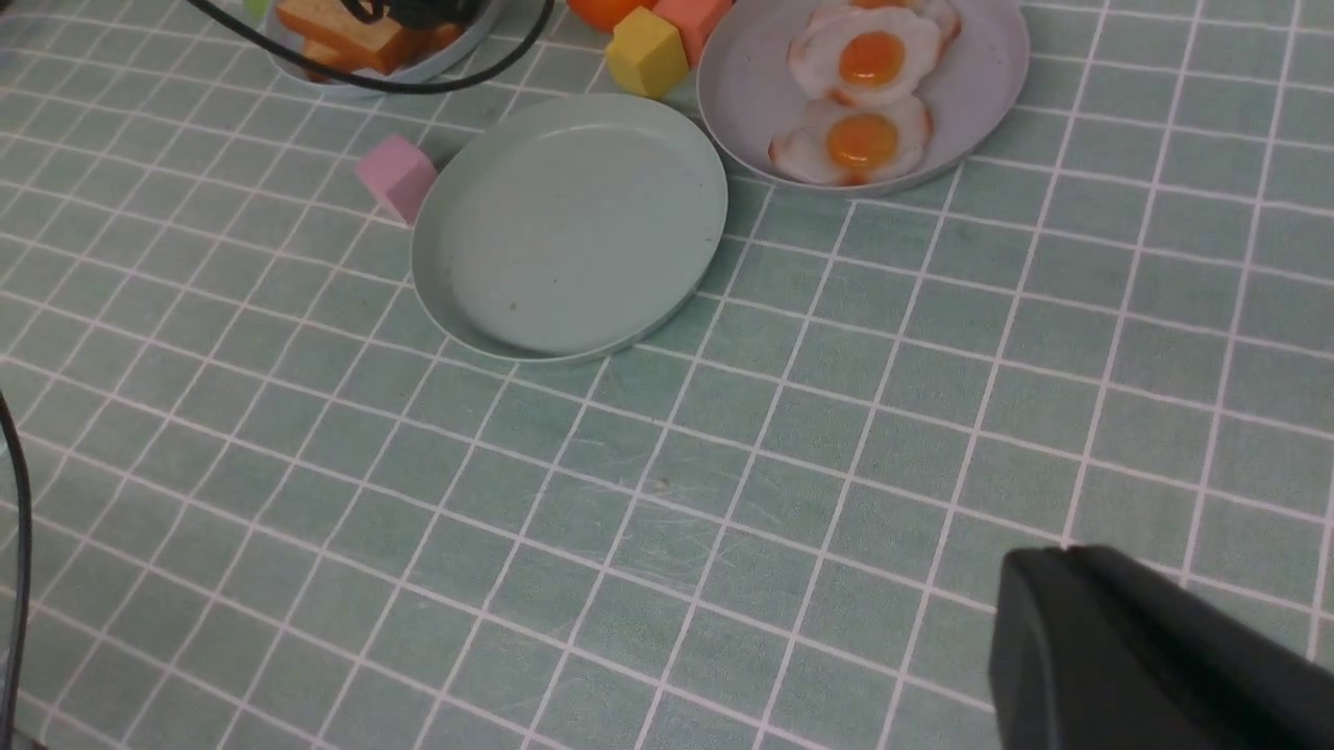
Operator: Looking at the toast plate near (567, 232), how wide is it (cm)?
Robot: 18.6 cm.
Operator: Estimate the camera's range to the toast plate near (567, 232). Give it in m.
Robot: 0.562 m.
